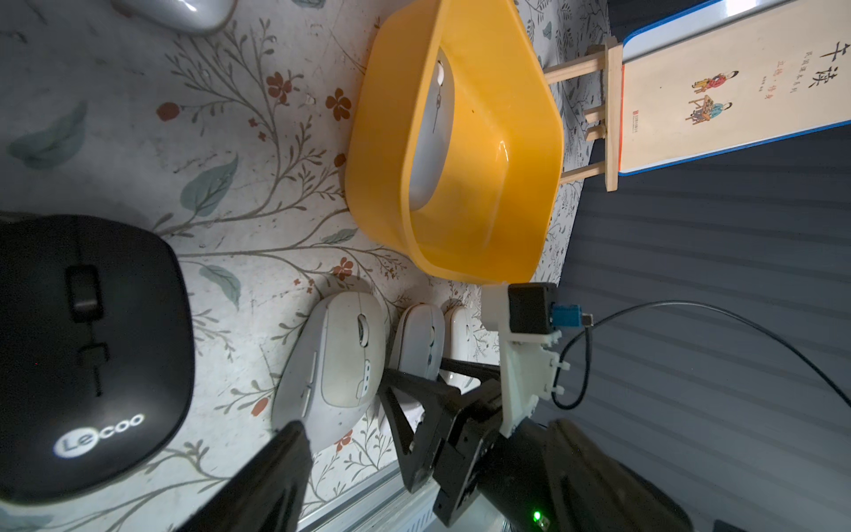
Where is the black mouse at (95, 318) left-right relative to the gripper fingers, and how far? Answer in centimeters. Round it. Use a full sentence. The lateral move that lines the hand up with the black mouse at (95, 318) is 11cm left.
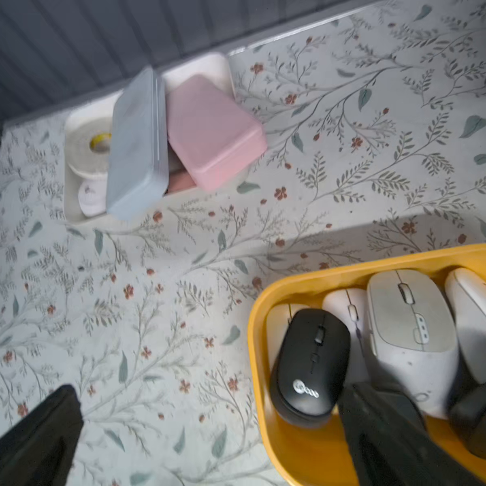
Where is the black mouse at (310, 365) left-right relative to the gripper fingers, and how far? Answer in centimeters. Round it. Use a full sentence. The lateral move that lines the hand up with the black mouse at (310, 365) is 9cm right.
